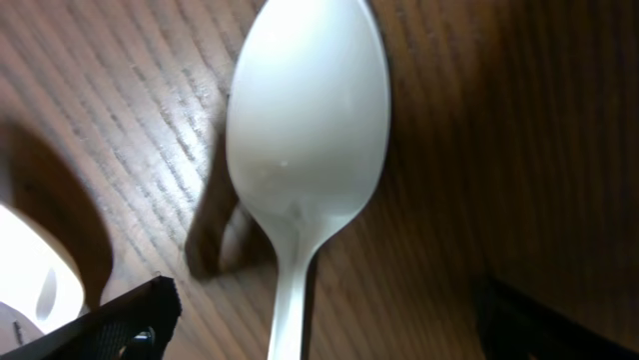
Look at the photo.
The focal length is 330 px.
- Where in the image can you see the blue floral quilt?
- No blue floral quilt in view, so I can't say.
- The white plastic spoon at (305, 131) is the target. How far do I shift sideways and vertically to align? Measure in cm. A rough figure will do.
- Left: 0 centimetres, up: 5 centimetres
